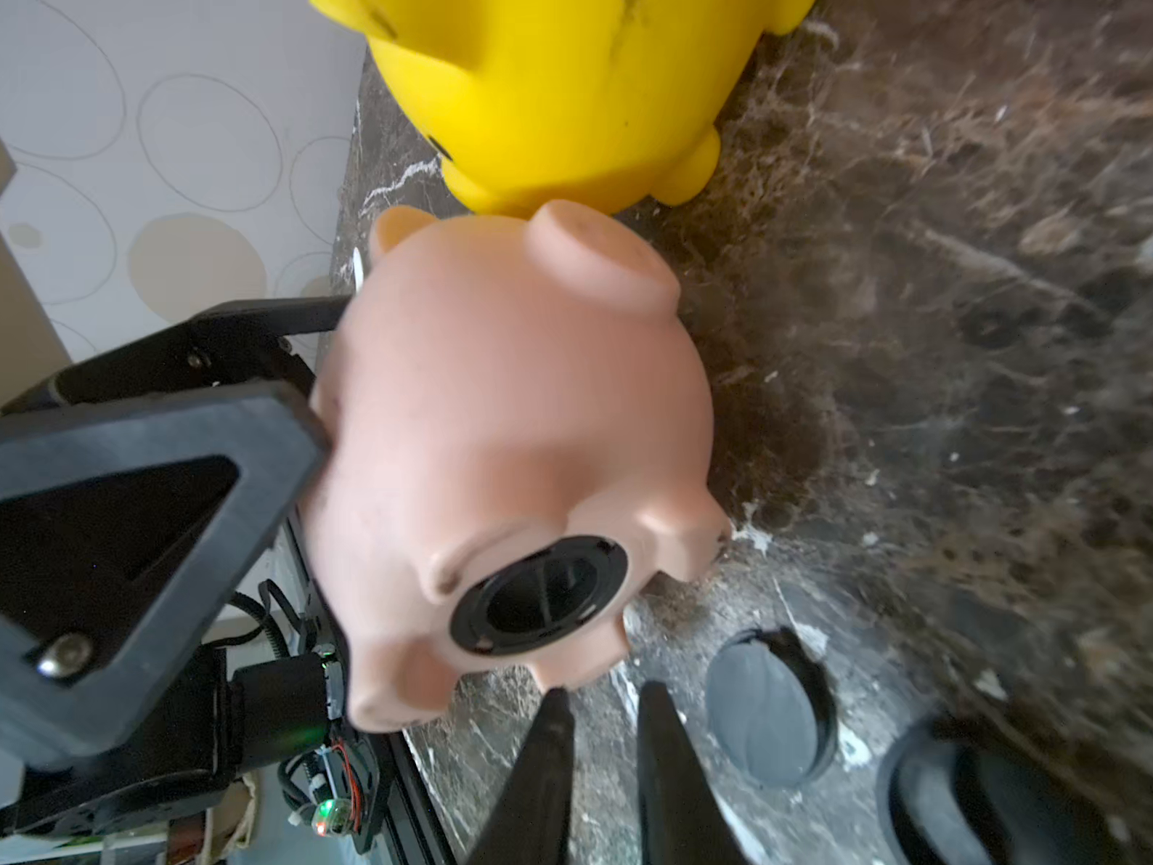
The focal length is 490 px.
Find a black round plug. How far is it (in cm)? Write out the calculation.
Location: (761, 715)
Opposite edges: (709, 726), (829, 692)
Size in the image = √((829 - 709)² + (726 - 692)²) = 125 px
True size ≈ 3.5 cm
Distance from the camera = focal length × true size / size in the image = 490 × 3.5 / 125 = 13.7 cm
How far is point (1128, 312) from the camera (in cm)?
8.9
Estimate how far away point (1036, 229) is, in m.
0.099
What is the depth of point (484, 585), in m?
0.100
